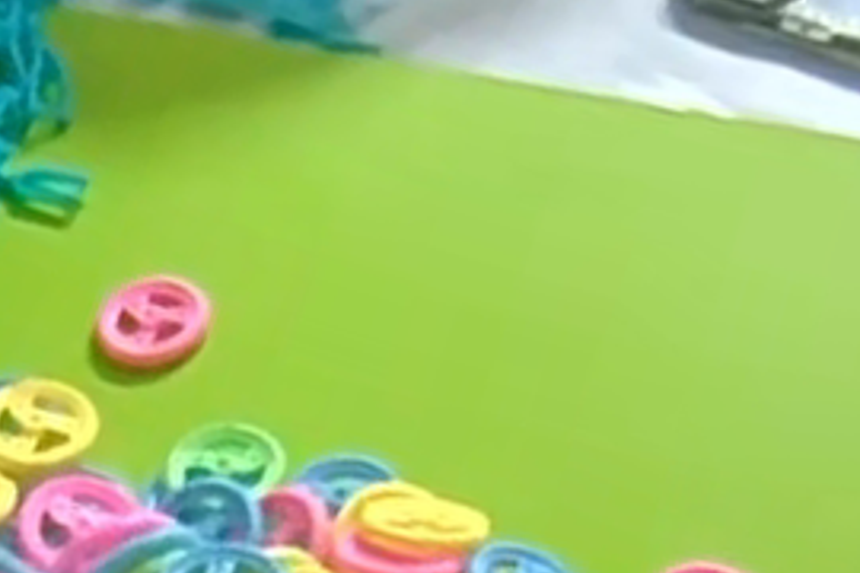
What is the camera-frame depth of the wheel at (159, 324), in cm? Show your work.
Opposite edges: (93, 322), (211, 322)
Actual size parallel to the image plane ≈ 3.2 cm
Size in the image = 211 − 93 = 118 px
Focal length ≈ 1970 px
Depth = focal length × actual size / size in the image = 1970 × 3.2 / 118 = 53.4 cm
